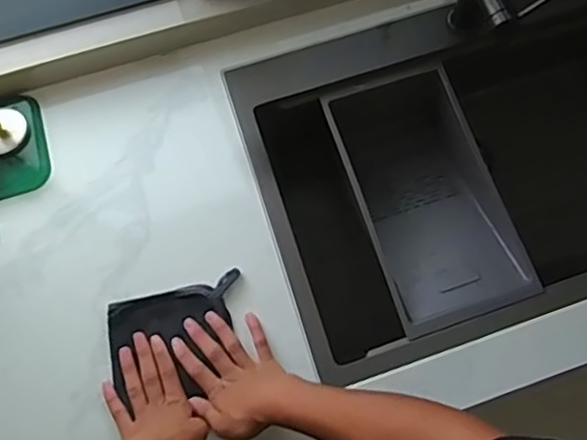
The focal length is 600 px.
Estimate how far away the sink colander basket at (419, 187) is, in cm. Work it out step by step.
Edges: (387, 80), (475, 317)
Physical size ≈ 38.0 cm
Apparent size = √((475 - 387)² + (317 - 80)²) = 253 px
Distance = focal length · physical size / apparent size = 600 · 38.0 / 253 = 90.1 cm
